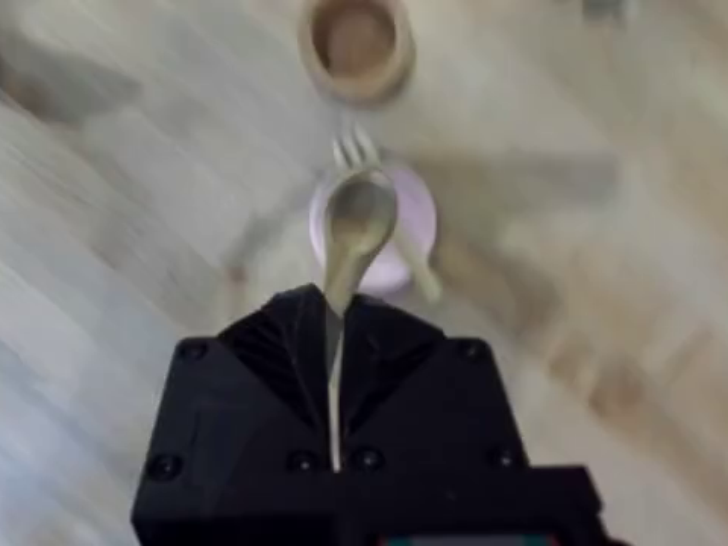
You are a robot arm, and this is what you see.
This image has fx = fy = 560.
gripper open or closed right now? It's closed on the handle of a spoon.
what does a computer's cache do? It keeps frequently used data in fast storage so it can be accessed more quickly.
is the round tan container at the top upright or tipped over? It's upright, with its open top facing the camera.
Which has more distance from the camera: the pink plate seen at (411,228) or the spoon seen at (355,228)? the pink plate
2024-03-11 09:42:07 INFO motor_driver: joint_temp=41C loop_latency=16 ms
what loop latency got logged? The logged loop latency is 16 ms.
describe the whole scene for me A black gripper holds a pale spoon above a light wood-look surface. Below it are a small pink round plate with a pale fork lying across it, and a round tan container further up. The background is blurry.
